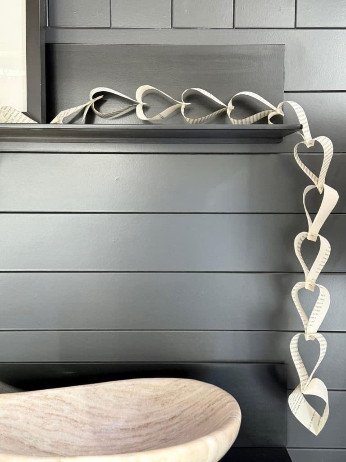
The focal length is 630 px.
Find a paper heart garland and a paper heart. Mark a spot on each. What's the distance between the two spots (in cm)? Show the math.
Paper heart garland: pixel (312, 226), depth ~ 101.7 cm
Paper heart: pixel (299, 361), depth ~ 101.5 cm
Offset across the image ~ 21.9 cm
Depth offset = 101.7 - 101.5 = 0.2 cm
Straight-line distance = sqrt(offset across the image**2 + depth offset**2) = sqrt(21.9**2 + 0.2**2) = 21.9 cm
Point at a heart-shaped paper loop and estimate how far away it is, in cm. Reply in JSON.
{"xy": [316, 310], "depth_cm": 100.0}
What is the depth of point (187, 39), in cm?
107.4
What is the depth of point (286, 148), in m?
1.083
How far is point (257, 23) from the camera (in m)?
1.072
